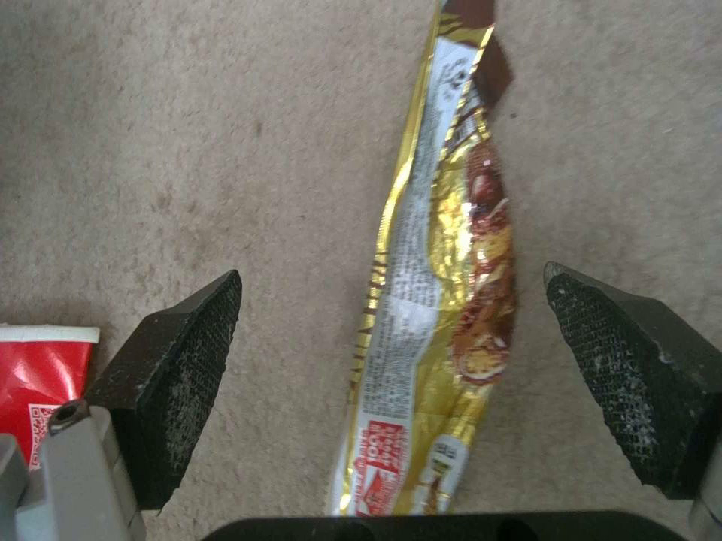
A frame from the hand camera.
farther from lens, the gold wrapper @ (436,300) or point (171,101): point (171,101)
point (562,427)–the gold wrapper @ (436,300) distance: 71 mm
point (556,140) camera depth: 170 mm
point (226,22) distance from lens: 201 mm
